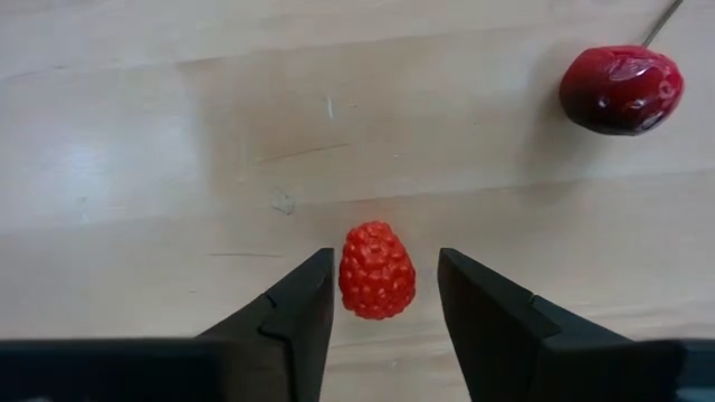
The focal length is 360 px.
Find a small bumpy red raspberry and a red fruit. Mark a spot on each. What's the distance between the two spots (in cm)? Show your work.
Small bumpy red raspberry: at (375, 280), depth ≈ 9.8 cm
Red fruit: at (621, 84), depth ≈ 8.3 cm
Gap across the image ≈ 7.4 cm
Depth gap = 9.8 − 8.3 = 1.5 cm
Straight-line distance = √(gap across the image² + depth gap²) = √(7.4² + 1.5²) = 7.6 cm
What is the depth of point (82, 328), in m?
0.124
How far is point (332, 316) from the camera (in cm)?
9.7
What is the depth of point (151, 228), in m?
0.110
